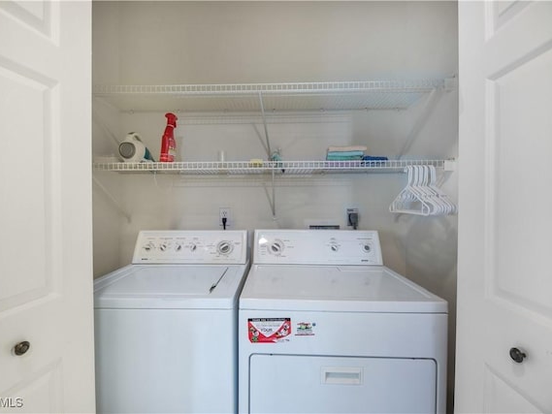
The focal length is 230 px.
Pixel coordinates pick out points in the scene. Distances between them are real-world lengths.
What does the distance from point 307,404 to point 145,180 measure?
5.52ft

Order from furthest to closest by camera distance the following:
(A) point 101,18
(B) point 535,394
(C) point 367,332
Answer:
1. (A) point 101,18
2. (C) point 367,332
3. (B) point 535,394

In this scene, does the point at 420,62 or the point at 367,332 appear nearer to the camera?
the point at 367,332

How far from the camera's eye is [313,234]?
151 cm

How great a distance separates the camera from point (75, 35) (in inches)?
27.5

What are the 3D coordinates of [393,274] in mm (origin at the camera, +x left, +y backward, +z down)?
(-643, -1295, 374)

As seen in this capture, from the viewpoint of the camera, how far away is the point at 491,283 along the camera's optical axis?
0.67m

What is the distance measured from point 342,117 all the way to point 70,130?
1560 millimetres

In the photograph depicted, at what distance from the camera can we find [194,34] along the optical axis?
1.65 m

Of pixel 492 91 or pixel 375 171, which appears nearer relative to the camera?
pixel 492 91

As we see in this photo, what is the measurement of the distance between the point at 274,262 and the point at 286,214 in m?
0.40

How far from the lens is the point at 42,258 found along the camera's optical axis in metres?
0.61

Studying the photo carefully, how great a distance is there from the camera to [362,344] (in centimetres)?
90

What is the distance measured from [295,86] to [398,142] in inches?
32.7

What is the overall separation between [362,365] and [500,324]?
0.48 m

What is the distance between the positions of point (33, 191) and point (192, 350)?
0.76 meters

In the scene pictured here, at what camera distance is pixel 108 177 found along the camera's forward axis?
5.16ft

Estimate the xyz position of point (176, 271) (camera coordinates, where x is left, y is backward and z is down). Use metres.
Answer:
(0.59, -1.31, 0.38)

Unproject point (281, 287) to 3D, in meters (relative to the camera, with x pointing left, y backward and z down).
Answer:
(-0.02, -1.06, 0.37)

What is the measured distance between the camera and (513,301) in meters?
0.62

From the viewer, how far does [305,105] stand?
62.6 inches

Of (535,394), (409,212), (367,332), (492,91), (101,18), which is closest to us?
(535,394)
